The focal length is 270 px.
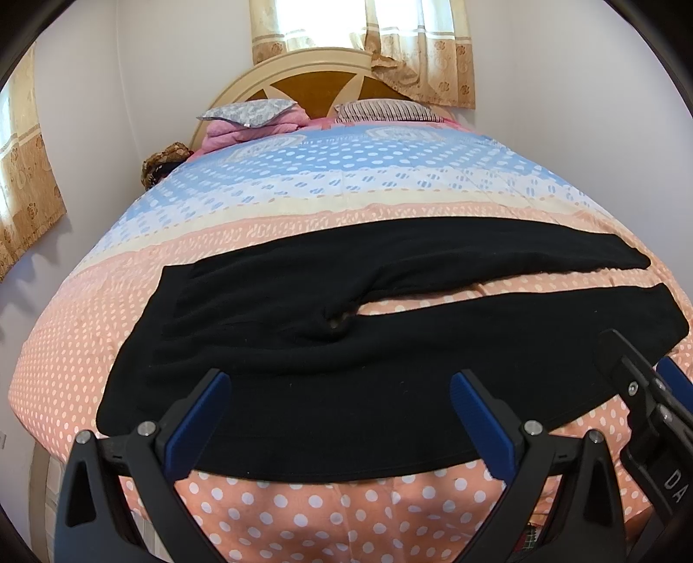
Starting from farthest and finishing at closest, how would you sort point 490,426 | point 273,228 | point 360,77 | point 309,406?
point 360,77 → point 273,228 → point 309,406 → point 490,426

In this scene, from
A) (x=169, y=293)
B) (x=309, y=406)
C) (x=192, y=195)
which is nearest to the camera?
(x=309, y=406)

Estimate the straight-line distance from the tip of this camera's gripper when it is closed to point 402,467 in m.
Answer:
0.096

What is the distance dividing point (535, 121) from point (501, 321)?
2.081m

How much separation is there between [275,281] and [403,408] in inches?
7.86

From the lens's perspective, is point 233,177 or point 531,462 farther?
point 233,177

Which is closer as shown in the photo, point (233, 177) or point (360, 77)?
point (233, 177)

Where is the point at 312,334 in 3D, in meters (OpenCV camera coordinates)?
(-0.024, 0.034, 0.234)

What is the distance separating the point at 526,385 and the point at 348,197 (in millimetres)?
408

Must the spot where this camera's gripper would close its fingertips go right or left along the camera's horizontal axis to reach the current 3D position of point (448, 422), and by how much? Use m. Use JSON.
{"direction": "right", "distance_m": 0.080}

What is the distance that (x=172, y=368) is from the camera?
0.698 ft

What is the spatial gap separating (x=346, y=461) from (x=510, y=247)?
0.962 ft

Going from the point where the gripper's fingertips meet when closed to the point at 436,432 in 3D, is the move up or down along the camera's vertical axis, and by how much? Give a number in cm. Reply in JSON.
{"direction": "down", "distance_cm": 6.3}

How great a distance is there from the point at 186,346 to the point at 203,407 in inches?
7.33

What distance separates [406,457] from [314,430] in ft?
0.227

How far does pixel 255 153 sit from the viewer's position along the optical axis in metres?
0.870

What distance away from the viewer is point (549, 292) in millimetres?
220

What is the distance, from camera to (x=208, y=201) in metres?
0.537

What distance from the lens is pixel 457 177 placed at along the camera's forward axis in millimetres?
518

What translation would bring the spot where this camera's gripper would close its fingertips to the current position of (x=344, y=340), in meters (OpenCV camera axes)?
(0.005, 0.003, 0.094)

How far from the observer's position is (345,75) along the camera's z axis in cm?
125.5

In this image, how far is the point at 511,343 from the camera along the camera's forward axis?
0.634 ft

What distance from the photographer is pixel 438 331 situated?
0.212 meters

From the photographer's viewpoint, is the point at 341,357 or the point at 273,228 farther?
the point at 273,228

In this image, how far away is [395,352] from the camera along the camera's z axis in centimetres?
20.9

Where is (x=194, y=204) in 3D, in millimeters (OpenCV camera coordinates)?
(-348, -222, 547)

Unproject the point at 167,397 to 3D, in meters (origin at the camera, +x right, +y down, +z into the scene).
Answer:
(-0.157, 0.092, 0.193)
